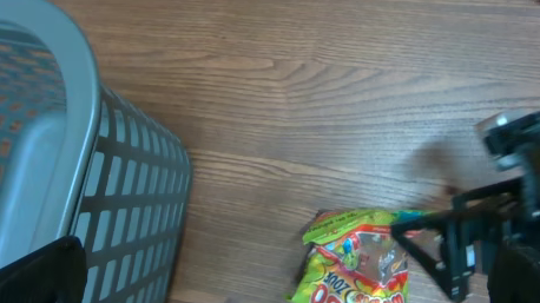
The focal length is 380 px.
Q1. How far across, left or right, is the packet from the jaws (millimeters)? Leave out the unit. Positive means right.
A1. 71

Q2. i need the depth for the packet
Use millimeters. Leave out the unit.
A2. 386

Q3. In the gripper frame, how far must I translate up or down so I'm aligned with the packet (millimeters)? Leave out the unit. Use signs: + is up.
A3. -244

